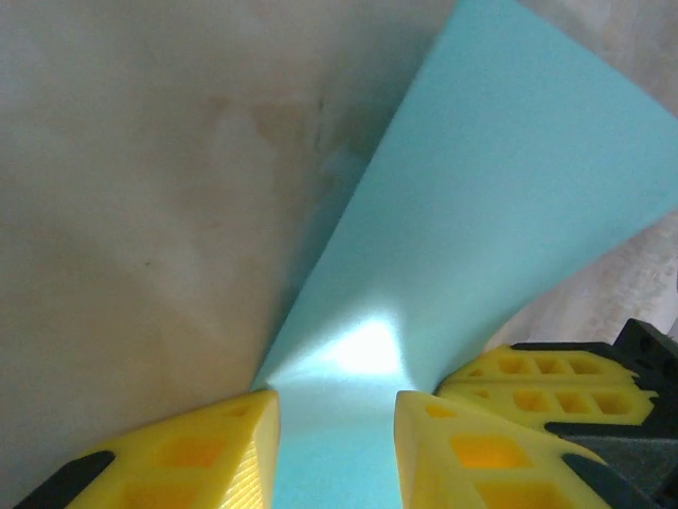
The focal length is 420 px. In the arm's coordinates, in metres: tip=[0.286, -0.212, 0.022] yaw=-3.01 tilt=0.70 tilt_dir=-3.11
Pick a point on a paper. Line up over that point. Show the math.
Paper: at (499, 180)
Going straight down, the gripper lands at: (308, 384)
Offset right in the image ≈ 0.053 m
Offset up in the image ≈ 0.042 m
Image right, in the arm's axes = (cos(yaw), sin(yaw)) = (cos(-3.01), sin(-3.01)) = (-0.991, -0.131)
Image up, in the arm's axes = (-sin(yaw), cos(yaw)) = (0.131, -0.991)
Move = offset right · image right + offset up · image up = 0.053 · (-0.991, -0.131) + 0.042 · (0.131, -0.991) = (-0.047, -0.049) m
Goal = tip + move = (0.286, -0.212) + (-0.047, -0.049) = (0.239, -0.261) m
Distance to move = √((-0.047)² + (-0.049)²) = 0.068 m
Already lined up (within 0.02 m)? 0.068 ≥ 0.02, so no
